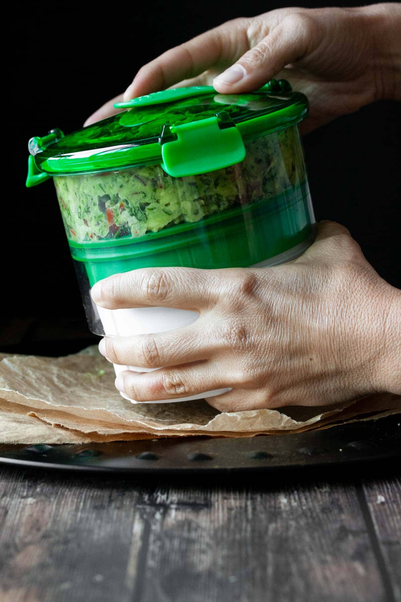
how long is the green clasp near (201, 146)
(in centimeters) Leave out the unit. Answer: 4.0
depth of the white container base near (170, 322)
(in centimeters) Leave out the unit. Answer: 47.7
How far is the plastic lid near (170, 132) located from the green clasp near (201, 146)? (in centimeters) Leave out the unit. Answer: 1.6
